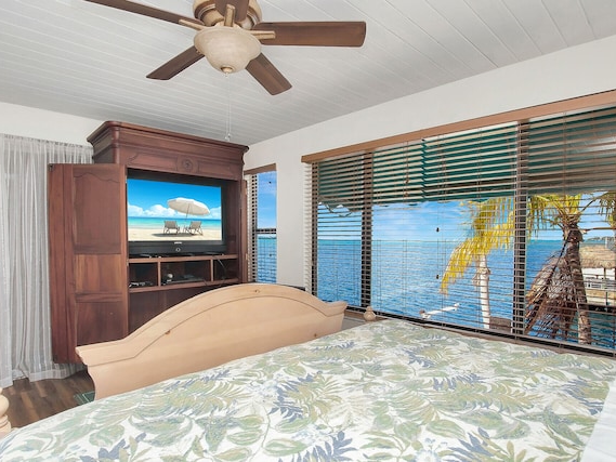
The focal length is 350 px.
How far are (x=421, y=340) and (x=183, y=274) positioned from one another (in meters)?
2.52

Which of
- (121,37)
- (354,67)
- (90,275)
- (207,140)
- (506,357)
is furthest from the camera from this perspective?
(207,140)

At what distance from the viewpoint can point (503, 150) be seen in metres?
2.24

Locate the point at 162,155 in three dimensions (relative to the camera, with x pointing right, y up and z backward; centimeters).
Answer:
(-132, 69, -313)

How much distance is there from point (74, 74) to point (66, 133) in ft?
3.45

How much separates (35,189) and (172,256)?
1277mm

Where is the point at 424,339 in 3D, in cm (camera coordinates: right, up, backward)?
(60, -55, -180)

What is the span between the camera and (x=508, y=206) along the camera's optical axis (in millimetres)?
2232

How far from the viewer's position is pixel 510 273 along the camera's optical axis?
2.21 meters

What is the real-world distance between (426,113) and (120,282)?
275 cm

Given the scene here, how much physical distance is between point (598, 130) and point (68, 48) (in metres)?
2.96

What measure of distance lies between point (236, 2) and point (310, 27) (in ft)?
0.99

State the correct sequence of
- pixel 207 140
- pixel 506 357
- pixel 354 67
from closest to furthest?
pixel 506 357 < pixel 354 67 < pixel 207 140

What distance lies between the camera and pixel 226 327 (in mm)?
1727

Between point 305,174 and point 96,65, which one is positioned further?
point 305,174

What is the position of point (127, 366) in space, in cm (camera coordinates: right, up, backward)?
(-74, -55, -140)

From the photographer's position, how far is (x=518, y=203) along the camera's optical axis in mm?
2178

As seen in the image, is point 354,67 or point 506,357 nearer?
point 506,357

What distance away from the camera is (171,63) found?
161cm

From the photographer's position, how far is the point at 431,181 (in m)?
2.56

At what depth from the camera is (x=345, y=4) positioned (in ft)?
5.30

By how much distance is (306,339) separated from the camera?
210 centimetres
